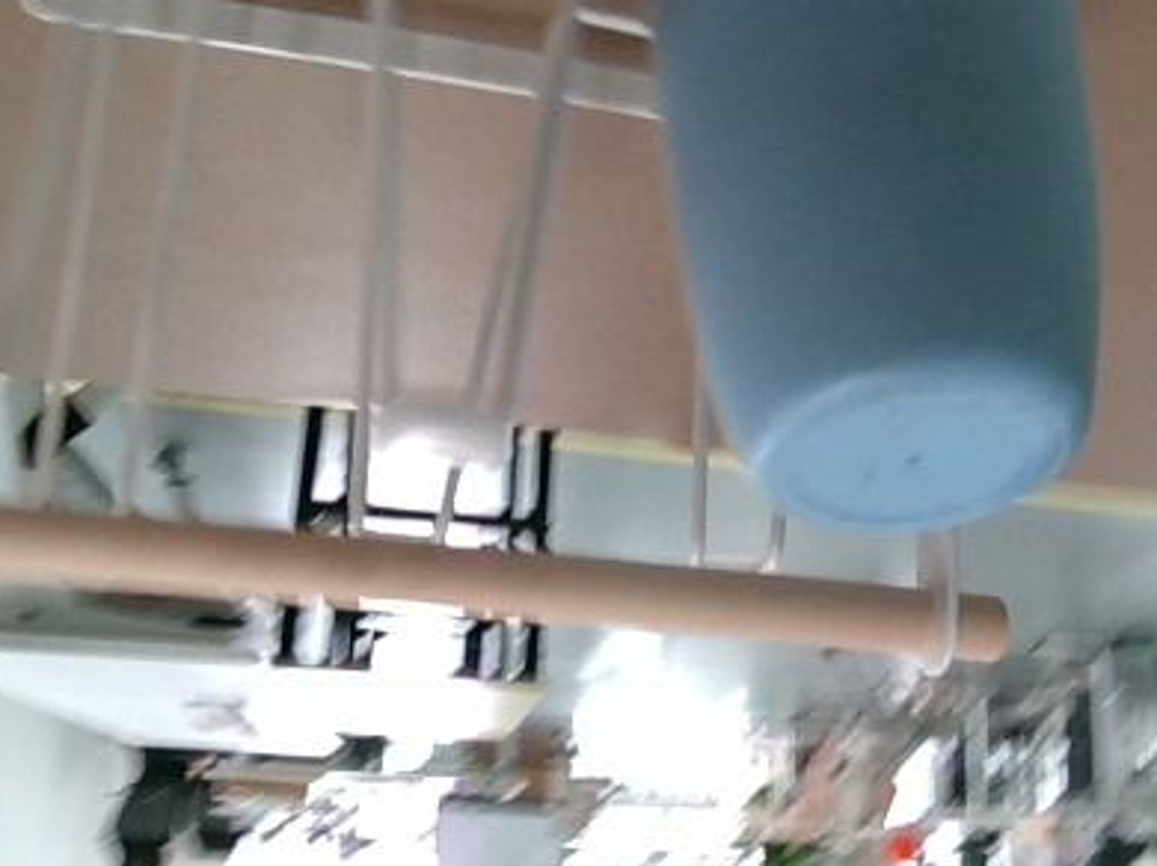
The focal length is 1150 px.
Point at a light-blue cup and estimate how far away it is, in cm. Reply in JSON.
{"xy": [882, 161], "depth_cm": 16.2}
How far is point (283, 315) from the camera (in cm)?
48.7
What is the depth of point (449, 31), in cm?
32.1
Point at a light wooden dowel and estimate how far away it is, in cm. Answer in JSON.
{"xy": [318, 573], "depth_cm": 21.0}
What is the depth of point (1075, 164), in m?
0.173
